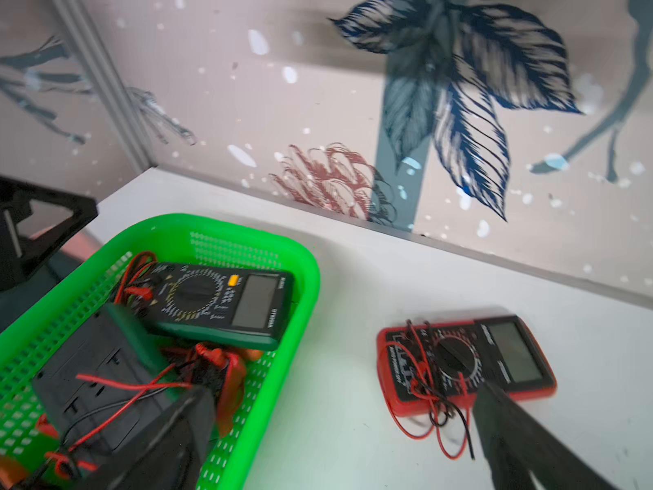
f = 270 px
### Depth estimate for pixel <38, 77>, please. (in centimetres) Answer in a sentence.
Judging by eye, pixel <38, 77> is 49.3cm from the camera.

### Where along the depth axis is pixel <361, 207>, counting from the camera, in centimetres? Answer in a sentence.
The camera sees pixel <361, 207> at a depth of 52.7cm.

### Now determine: pixel <101, 150> or pixel <370, 360>, which is farther from the camera? Answer in a sentence.
As for pixel <101, 150> and pixel <370, 360>, the farther away is pixel <101, 150>.

### At what distance from the camera does pixel <443, 233> appear, in centimetres? Answer in a sentence.
The depth of pixel <443, 233> is 48.5cm.

### camera to pixel <399, 306> distance pls
(in centimetres) Answer in a sentence.
From the lens, pixel <399, 306> is about 38.3cm away.

